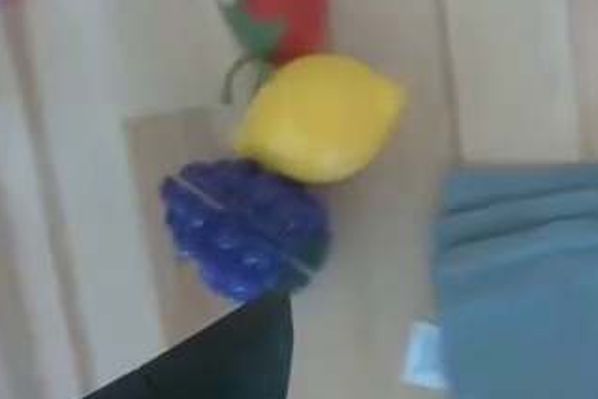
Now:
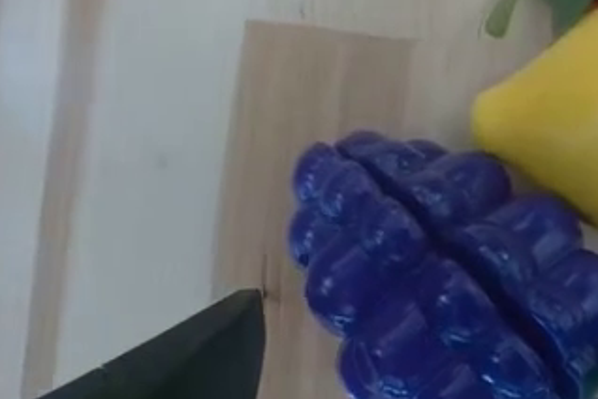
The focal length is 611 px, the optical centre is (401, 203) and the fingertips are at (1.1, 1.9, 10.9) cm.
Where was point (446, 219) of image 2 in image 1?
[223, 198]
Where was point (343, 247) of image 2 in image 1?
[186, 224]
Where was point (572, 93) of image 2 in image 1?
[260, 126]
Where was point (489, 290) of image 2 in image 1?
[243, 225]
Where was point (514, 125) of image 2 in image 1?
[247, 145]
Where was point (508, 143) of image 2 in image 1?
[250, 153]
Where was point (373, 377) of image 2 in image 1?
[208, 271]
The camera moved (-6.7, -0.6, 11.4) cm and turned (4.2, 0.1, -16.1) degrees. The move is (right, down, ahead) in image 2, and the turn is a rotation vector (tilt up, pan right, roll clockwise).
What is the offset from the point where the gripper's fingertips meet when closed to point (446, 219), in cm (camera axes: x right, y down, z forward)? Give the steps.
Same point in image 1: (223, 198)
Lens distortion: small
Corrected for the turn = (223, 198) rotated by (-4.2, -0.1, 16.1) degrees = (224, 193)
Shift in x = 224 - 446 = -222 px
Pixels from centre = 224 - 401 = -177 px
Depth = (focal length × move right - pixels from centre × move ahead) / shift = (611 × (-6.7) - (-177) × 11.4) / (-222) = (-4093.7 - (-2017.8)) / (-222) = -2075.9 / (-222) = 9.4 cm
Right of the camera = (x - centre x) × depth / focal length = (446 - 401) × 9.4 / 611 = 0.7 cm
Down from the camera = (y - centre y) × depth / focal length = (219 - 203) × 9.4 / 611 = 0.2 cm
Offset = (right, down, depth) - fingertips = (0.7, 0.2, 9.4) - (1.1, 1.9, 10.9) = (-0.4, -1.7, -1.5) cm
Would closing now pinch that exact spot? no
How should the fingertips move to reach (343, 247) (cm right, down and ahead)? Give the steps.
Same point in image 1: (186, 224)
Lens distortion: small
Corrected for the turn = (186, 224) rotated by (-4.2, -0.1, 16.1) degrees = (181, 208)
Shift in x = 181 - 343 = -162 px
Pixels from centre = 181 - 401 = -220 px
Depth = (focal length × move right - pixels from centre × move ahead) / shift = (611 × (-6.7) - (-220) × 11.4) / (-162) = (-4093.7 - (-2508)) / (-162) = -1585.7 / (-162) = 9.8 cm
Right of the camera = (x - centre x) × depth / focal length = (343 - 401) × 9.8 / 611 = -0.9 cm
Down from the camera = (y - centre y) × depth / focal length = (247 - 203) × 9.8 / 611 = 0.7 cm
Offset = (right, down, depth) - fingertips = (-0.9, 0.7, 9.8) - (1.1, 1.9, 10.9) = (-2.0, -1.2, -1.1) cm
Would closing now pinch that exact spot? maybe
